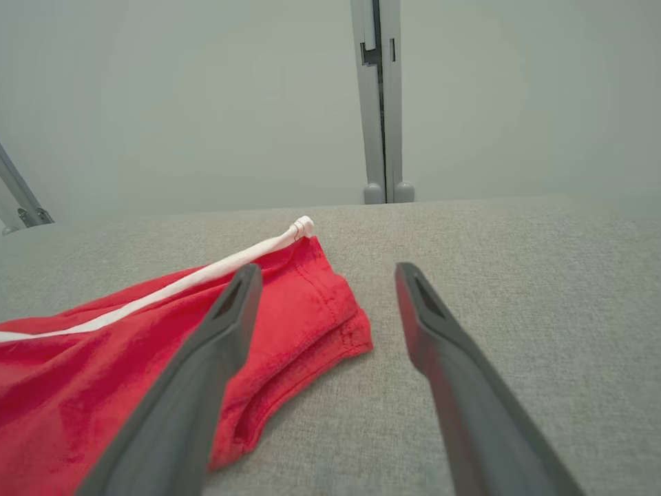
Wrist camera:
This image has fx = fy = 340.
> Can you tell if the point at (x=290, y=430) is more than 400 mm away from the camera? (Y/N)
N
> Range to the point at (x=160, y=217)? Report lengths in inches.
18 in
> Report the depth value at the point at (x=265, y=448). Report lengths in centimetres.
17 cm
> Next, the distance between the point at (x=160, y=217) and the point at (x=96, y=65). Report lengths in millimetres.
495 mm
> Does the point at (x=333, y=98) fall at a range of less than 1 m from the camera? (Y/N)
Y
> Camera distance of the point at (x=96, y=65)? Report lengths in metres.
0.68 m
